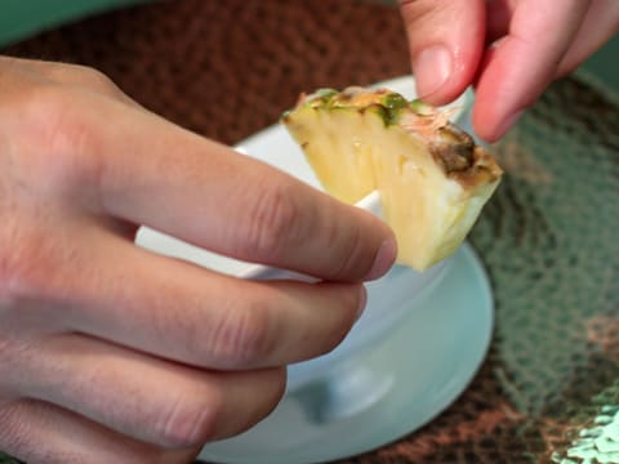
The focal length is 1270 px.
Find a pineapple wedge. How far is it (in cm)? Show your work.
Pixel: (397, 165)
Edges: (299, 98), (475, 219)
Apparent size = √((475 - 299)² + (219 - 98)²) = 214 px
Physical size ≈ 5.6 cm
Distance from the camera = focal length × physical size / apparent size = 1270 × 5.6 / 214 = 33.2 cm
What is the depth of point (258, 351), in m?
0.294
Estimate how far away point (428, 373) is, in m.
0.408
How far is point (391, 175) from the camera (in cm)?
33.7
